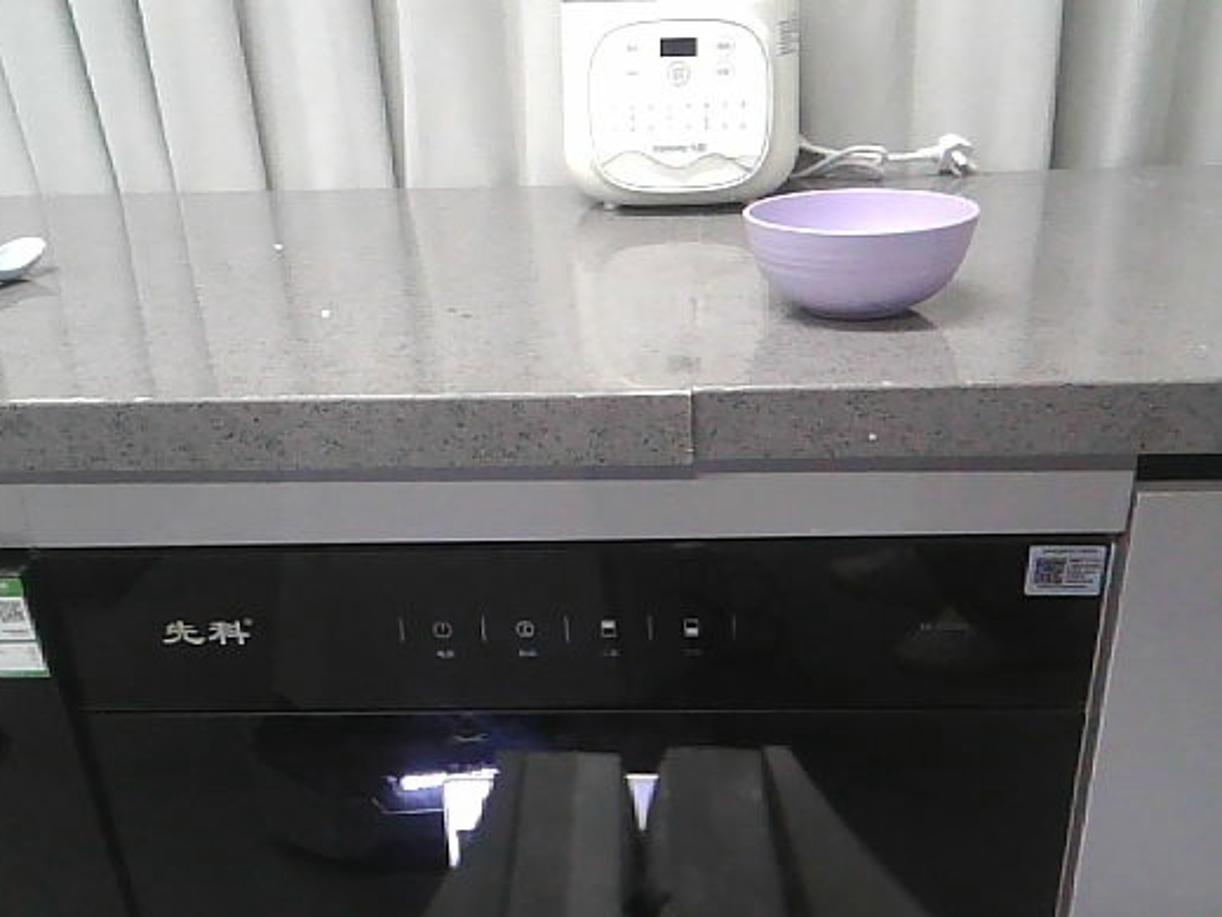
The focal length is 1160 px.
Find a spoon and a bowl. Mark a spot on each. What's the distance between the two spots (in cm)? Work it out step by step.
Spoon: at (8, 264), depth ≈ 84.0 cm
Bowl: at (847, 252), depth ≈ 63.6 cm
Gap in the image plane ≈ 56.8 cm
Depth gap = 84.0 − 63.6 = 20.4 cm
Distance = √(gap in the image plane² + depth gap²) = √(56.8² + 20.4²) = 60.4 cm
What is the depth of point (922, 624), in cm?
64.8
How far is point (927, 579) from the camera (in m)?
0.638
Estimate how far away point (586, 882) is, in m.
0.093
